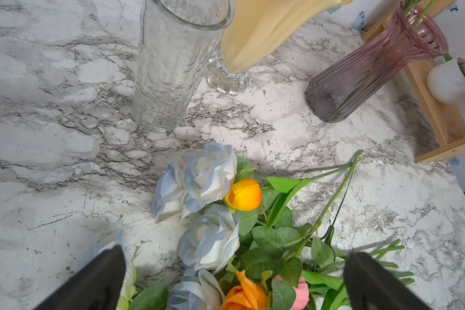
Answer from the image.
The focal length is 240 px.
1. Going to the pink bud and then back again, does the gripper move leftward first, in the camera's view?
no
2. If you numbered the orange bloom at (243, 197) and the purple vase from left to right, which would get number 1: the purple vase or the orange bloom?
the orange bloom
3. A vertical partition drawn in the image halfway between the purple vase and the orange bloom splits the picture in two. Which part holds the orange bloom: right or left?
left
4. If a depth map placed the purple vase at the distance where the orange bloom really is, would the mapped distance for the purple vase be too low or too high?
too low
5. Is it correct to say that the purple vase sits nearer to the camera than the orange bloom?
no
